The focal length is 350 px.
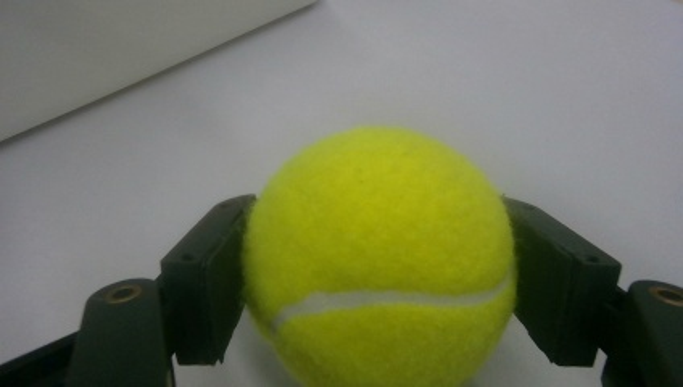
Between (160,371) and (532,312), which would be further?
(532,312)

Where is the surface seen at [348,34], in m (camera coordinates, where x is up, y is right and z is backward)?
(0.097, 0.005, -0.214)

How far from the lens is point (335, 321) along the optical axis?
0.220ft

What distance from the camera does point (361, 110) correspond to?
175 mm

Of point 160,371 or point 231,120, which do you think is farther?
point 231,120

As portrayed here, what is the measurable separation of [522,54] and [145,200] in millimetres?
212

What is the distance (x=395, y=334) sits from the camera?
65mm

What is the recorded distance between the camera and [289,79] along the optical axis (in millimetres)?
189

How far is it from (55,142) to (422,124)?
0.175 meters

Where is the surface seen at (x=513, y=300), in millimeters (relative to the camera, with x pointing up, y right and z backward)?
(-25, 39, -80)

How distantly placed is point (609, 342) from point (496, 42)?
0.624ft

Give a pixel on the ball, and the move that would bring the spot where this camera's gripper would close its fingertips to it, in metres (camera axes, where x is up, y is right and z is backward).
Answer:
(379,242), offset (-0.003, -0.002, 0.047)

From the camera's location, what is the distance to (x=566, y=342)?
0.228 feet

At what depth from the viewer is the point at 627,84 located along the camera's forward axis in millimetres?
184

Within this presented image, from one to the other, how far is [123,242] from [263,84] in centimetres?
10.3

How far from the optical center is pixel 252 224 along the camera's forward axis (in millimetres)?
81

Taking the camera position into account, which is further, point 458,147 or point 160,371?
point 458,147

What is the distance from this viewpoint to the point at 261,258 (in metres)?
0.076
